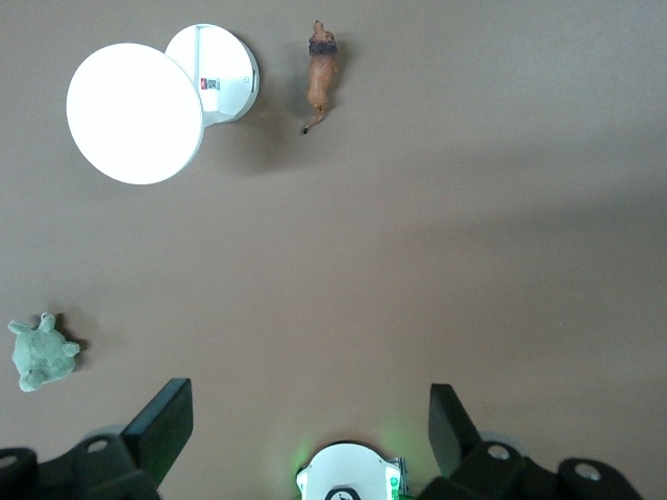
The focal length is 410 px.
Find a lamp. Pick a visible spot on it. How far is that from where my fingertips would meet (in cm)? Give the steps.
Where the fingertips would meet: at (311, 407), depth ≈ 16.4 cm
Lamp: at (142, 104), depth ≈ 34.7 cm
Forward = object depth - fingertip depth = 34.7 - 16.4 = 18.3 cm
Right of the fingertips ≈ -15.8 cm
Down from the fingertips ≈ -19.2 cm
Total distance = √(forward² + right² + down²) = √(18.3² + (-15.8)² + (-19.2)²) = 30.9 cm
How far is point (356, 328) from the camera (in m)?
0.65
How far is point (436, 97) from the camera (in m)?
0.54
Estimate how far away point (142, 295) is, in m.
0.65
